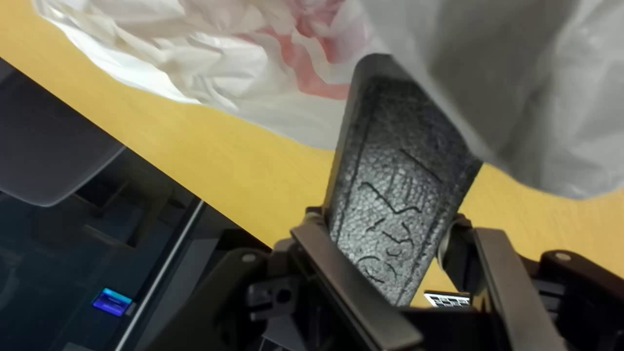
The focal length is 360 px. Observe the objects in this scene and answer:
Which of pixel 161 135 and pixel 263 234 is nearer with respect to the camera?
pixel 161 135

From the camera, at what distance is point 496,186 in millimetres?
451

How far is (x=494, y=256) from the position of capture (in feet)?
0.390

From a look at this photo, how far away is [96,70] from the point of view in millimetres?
519

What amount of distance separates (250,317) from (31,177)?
763mm

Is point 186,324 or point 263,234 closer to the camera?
point 186,324

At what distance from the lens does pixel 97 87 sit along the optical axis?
553mm

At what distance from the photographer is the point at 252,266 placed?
10.9 centimetres

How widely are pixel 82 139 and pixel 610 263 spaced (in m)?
0.955

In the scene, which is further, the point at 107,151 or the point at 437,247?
the point at 107,151

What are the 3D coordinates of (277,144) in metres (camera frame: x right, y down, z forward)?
(-0.053, -0.049, 0.529)

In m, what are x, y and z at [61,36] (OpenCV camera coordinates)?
(-0.338, -0.188, 0.480)

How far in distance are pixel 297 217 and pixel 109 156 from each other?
0.433 m

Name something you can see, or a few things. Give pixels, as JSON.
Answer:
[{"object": "dark grey rectangular block", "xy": [399, 185]}]

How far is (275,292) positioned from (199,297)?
0.026 metres

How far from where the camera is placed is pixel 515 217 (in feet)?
1.598

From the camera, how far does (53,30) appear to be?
472 millimetres

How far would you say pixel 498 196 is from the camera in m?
0.464
